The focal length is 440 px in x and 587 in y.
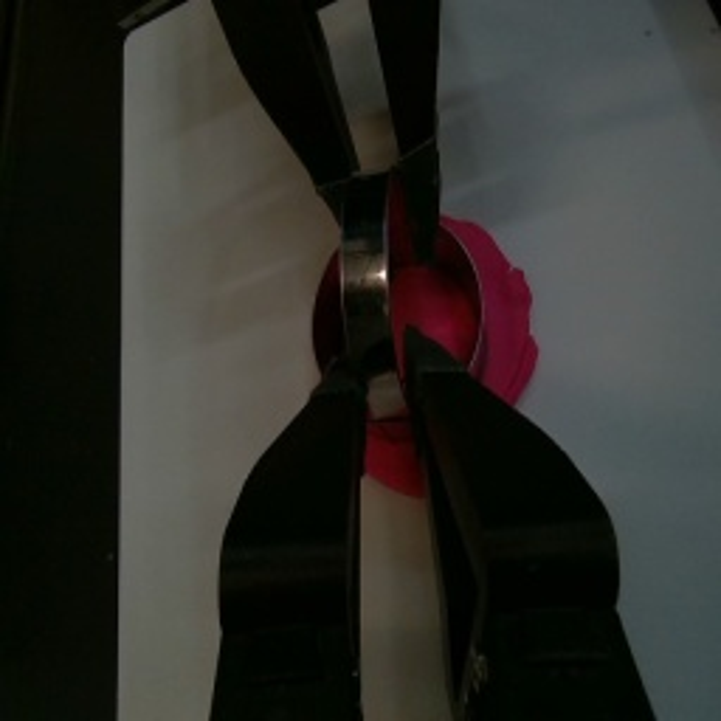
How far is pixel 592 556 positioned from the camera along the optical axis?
2.78 inches

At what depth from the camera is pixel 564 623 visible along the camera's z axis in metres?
0.070

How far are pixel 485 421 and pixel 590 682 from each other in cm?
4.2

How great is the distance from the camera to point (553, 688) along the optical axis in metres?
0.063

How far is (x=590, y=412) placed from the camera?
152 millimetres

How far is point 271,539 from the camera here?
7.4cm

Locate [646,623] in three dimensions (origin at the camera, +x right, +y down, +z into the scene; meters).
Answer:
(0.092, 0.064, 0.141)

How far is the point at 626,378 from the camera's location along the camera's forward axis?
152 mm

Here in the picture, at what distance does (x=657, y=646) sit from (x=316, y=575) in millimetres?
131

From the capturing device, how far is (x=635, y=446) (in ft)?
0.486

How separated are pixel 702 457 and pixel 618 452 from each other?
0.026 meters

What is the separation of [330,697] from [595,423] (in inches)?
4.89

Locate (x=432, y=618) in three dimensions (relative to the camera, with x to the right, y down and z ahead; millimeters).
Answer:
(25, 68, 154)

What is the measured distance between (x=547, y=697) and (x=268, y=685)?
41 mm

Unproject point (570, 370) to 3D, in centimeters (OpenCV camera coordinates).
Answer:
(7.4, 0.3, 15.5)

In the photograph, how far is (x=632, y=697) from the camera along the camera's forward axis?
62 mm

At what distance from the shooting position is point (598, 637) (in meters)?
0.068
